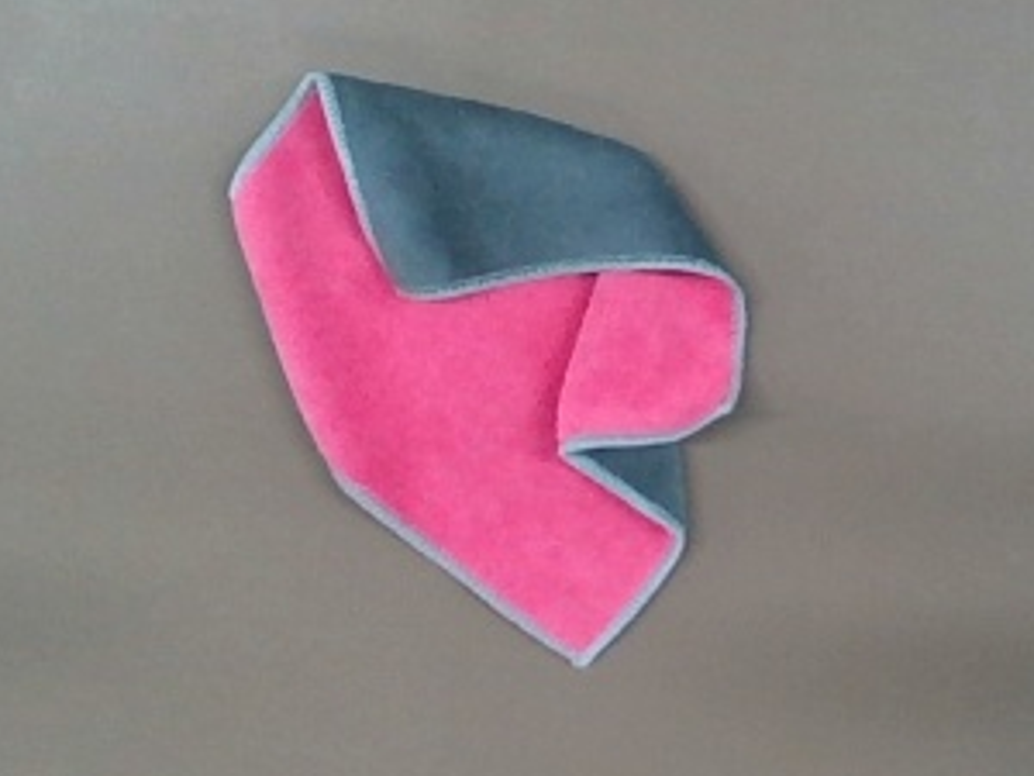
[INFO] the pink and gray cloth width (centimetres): 22.0
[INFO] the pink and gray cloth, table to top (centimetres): 2.3
